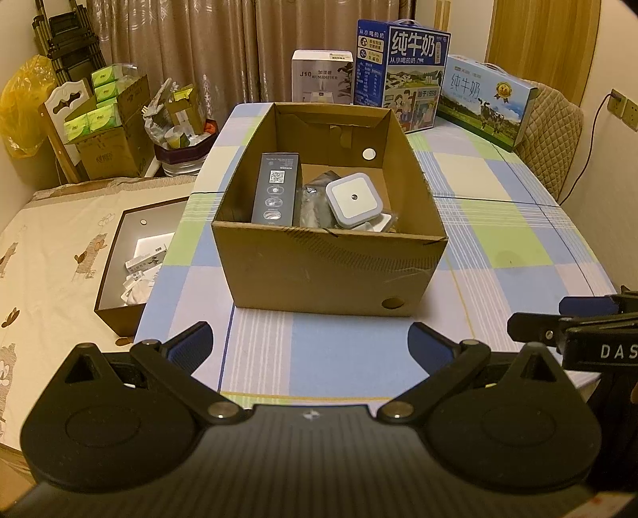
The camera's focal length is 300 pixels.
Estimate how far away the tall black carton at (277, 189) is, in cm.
32.8
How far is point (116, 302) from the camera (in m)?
0.595
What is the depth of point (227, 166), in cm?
56.2
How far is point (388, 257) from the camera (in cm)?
26.2
